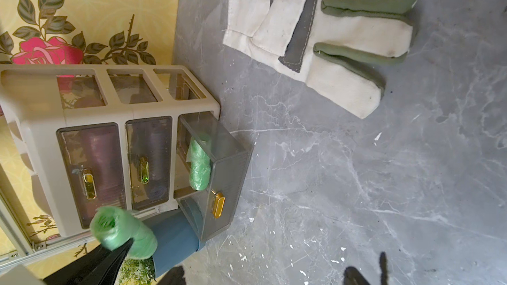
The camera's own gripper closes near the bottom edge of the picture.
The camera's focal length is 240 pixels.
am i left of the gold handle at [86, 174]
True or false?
False
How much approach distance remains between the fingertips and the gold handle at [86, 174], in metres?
0.215
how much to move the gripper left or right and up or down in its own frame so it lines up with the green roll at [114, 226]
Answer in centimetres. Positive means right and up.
-16.2, -10.6
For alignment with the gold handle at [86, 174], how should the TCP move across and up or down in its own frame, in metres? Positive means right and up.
-0.244, -0.094
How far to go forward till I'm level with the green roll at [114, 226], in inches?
5.3
